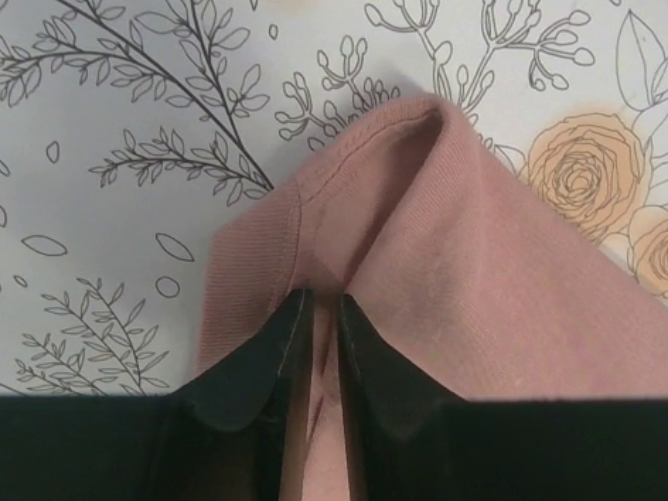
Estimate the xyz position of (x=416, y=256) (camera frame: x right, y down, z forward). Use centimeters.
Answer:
(2.2, 0.2, 14.7)

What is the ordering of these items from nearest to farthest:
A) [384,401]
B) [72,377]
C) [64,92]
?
[384,401]
[64,92]
[72,377]

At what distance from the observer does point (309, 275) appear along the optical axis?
0.489ft

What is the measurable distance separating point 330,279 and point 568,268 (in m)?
0.068

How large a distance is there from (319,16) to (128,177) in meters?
0.060

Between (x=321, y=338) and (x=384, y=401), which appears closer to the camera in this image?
(x=384, y=401)

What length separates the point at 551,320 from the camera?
0.161 m

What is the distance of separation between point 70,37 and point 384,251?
3.56 inches

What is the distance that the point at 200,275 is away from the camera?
147 mm

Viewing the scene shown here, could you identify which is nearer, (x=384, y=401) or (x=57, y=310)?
(x=384, y=401)

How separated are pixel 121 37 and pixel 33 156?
36 millimetres

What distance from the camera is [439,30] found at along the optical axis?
0.437 ft

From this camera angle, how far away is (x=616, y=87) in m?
0.144

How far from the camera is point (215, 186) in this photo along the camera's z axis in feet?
0.456

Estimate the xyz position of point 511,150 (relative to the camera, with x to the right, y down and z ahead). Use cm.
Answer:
(4.7, -2.6, 14.7)

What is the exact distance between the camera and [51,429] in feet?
0.106

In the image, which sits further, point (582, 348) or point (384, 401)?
point (582, 348)

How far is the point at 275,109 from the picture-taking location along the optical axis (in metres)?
0.134

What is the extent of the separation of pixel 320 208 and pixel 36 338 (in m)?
0.083

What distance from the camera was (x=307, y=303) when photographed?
0.141 metres

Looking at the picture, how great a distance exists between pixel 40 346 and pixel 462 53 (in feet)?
0.437

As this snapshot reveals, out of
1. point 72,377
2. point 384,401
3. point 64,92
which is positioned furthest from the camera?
point 72,377

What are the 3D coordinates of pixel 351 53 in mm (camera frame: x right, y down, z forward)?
(4, -47, 132)
